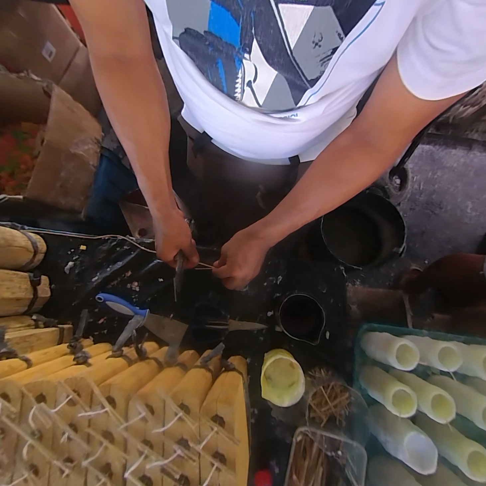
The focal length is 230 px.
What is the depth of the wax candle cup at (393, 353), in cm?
45.5
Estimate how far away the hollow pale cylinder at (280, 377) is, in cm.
43.0
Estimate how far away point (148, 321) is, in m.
0.488
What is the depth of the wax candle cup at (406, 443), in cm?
43.4
